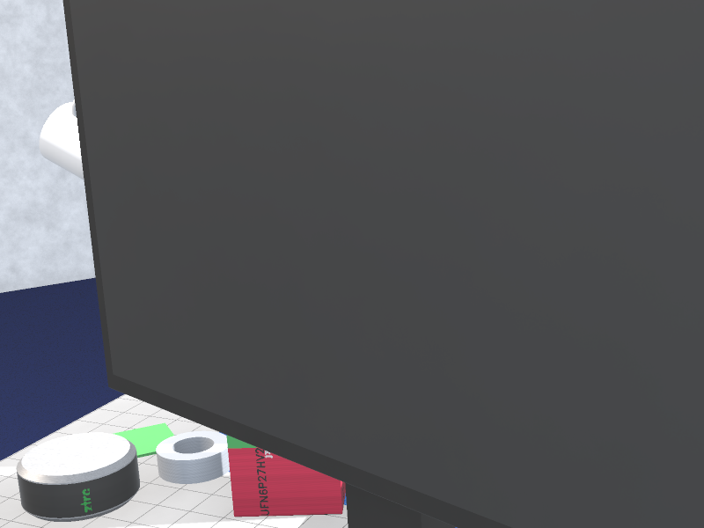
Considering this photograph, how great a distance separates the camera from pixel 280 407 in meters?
0.584

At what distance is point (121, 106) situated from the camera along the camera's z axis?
64.0 cm

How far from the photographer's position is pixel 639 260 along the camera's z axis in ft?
1.313

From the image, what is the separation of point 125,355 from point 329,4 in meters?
0.303

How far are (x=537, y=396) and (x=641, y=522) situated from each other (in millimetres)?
64

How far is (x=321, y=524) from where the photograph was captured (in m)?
0.726

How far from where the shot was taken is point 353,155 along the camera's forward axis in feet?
1.646

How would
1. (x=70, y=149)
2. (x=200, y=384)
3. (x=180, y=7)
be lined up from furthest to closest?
(x=70, y=149) > (x=200, y=384) > (x=180, y=7)

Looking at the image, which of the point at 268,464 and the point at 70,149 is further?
the point at 70,149

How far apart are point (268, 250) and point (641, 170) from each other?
0.229m

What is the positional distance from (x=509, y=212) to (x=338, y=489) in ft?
1.146

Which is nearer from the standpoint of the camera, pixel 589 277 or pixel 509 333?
pixel 589 277

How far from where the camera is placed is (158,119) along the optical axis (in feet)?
2.013

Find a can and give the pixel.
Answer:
(78, 477)

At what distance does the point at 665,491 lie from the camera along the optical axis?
41.2 centimetres

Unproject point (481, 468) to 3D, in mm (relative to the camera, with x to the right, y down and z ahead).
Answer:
(58, 92, 482)

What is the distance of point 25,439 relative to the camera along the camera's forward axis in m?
2.670

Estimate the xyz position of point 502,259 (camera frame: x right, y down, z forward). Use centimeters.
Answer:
(6.3, -0.2, 44.8)
